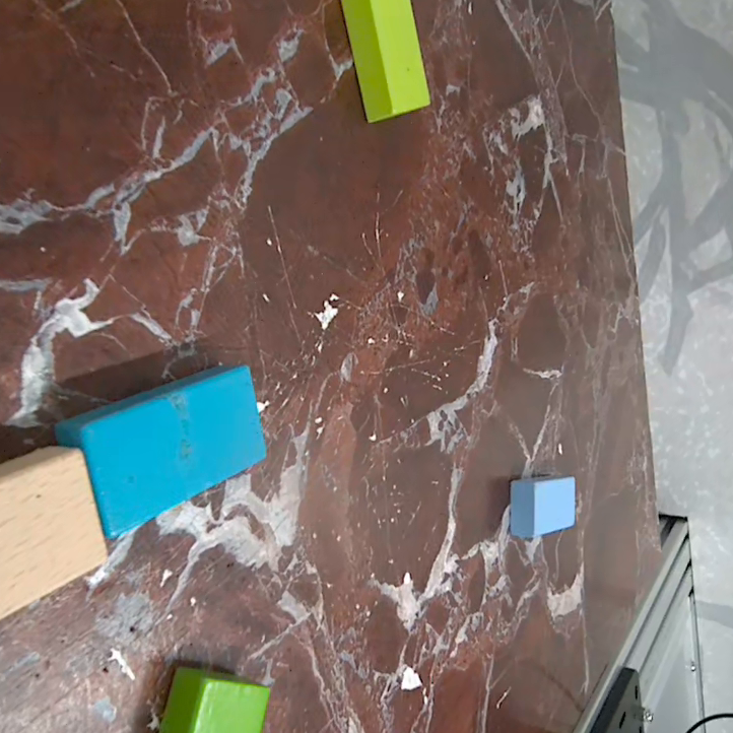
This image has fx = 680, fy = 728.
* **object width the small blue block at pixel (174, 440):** 0.031 m.
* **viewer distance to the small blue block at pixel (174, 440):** 0.191 m.
